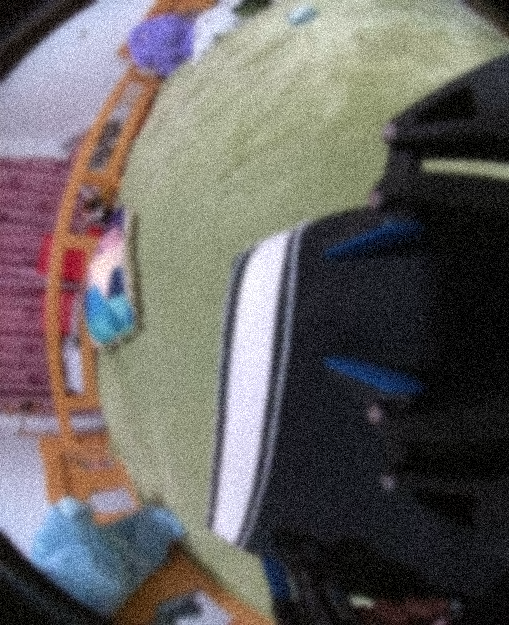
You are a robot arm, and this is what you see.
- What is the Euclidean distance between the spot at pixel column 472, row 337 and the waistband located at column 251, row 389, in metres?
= 0.119
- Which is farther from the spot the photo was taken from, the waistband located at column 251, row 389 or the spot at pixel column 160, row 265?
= spot at pixel column 160, row 265
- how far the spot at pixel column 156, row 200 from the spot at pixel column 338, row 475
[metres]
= 0.559
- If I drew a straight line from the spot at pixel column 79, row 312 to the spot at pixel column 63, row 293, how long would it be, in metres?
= 0.345
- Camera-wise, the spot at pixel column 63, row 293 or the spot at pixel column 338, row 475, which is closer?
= spot at pixel column 338, row 475
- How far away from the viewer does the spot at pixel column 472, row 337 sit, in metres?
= 0.070
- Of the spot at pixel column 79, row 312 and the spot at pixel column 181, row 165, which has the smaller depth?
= spot at pixel column 181, row 165
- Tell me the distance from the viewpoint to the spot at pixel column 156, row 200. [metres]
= 0.455
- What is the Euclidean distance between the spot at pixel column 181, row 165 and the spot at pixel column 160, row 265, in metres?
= 0.204
